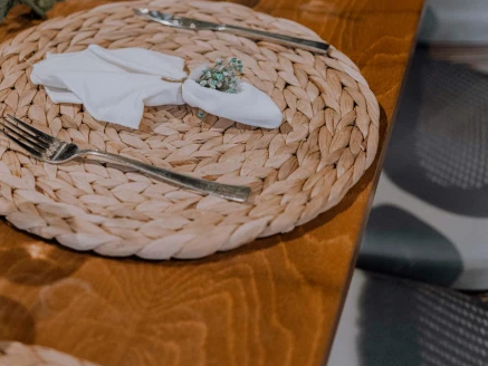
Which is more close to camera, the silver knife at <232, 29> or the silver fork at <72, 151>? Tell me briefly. Going with the silver fork.
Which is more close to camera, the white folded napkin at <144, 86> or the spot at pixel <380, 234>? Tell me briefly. Going with the white folded napkin at <144, 86>.
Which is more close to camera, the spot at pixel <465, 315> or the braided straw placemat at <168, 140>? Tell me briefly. Going with the braided straw placemat at <168, 140>.
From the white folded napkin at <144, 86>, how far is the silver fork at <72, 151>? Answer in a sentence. That's roughly 96 millimetres.
